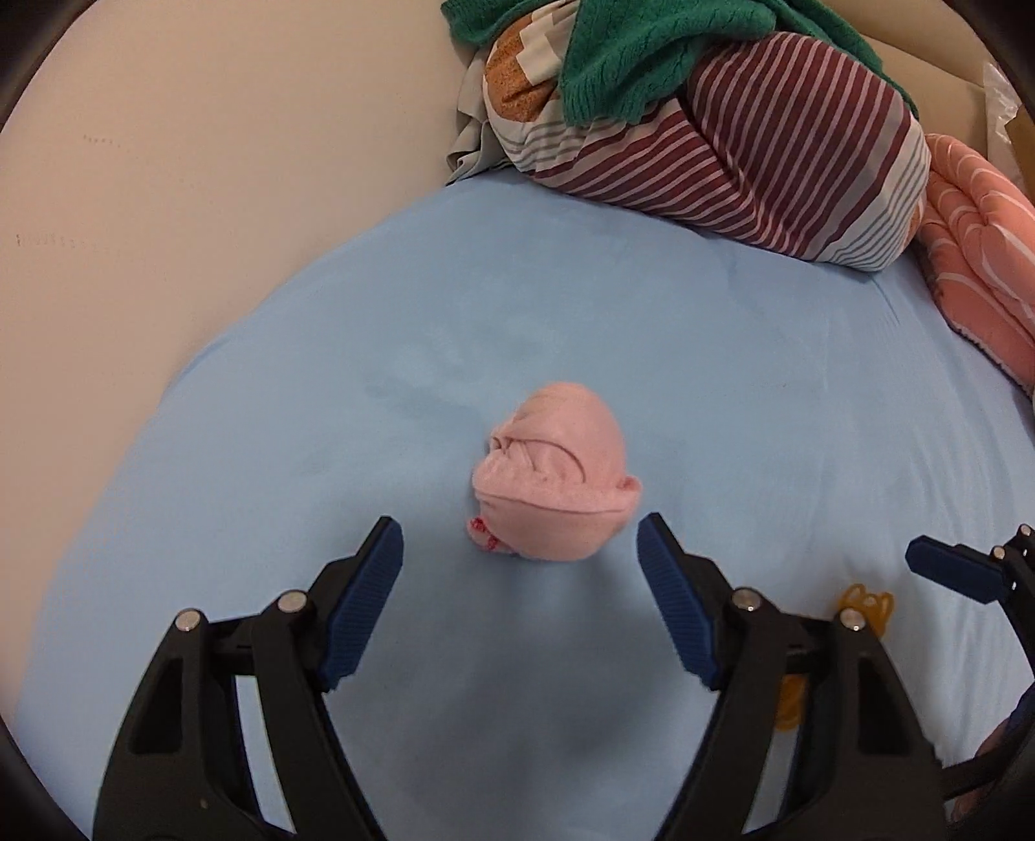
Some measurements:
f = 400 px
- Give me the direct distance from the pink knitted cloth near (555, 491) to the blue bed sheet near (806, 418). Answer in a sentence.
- A straight line from the pink knitted cloth near (555, 491) to the blue bed sheet near (806, 418) would be 6.4 inches long.
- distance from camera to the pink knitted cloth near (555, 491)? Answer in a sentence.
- The estimated depth of the pink knitted cloth near (555, 491) from the camera is 5.2 inches.
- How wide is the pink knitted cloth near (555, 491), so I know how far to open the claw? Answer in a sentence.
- The span of the pink knitted cloth near (555, 491) from edge to edge is 2.8 inches.
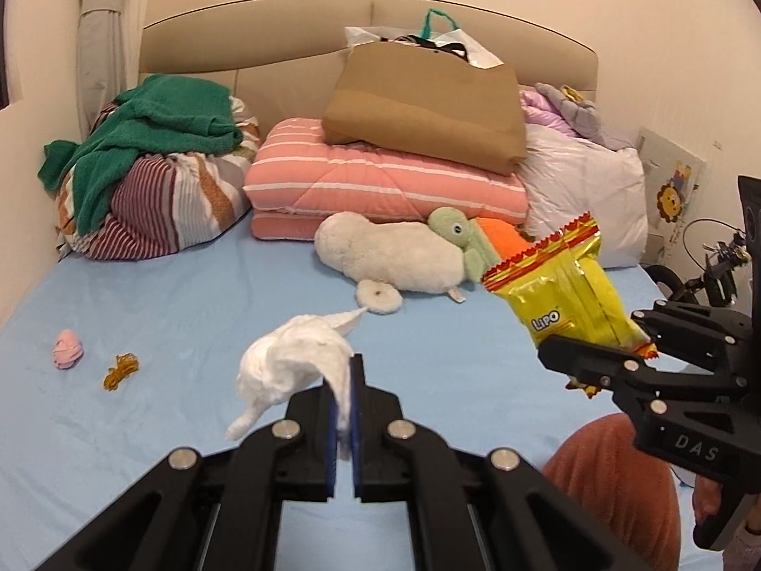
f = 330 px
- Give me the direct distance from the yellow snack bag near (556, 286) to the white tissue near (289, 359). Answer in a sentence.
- A straight line from the yellow snack bag near (556, 286) to the white tissue near (289, 359) would be 4.7 inches long.
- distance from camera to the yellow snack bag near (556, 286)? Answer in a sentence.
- The estimated depth of the yellow snack bag near (556, 286) from the camera is 5.1 inches.
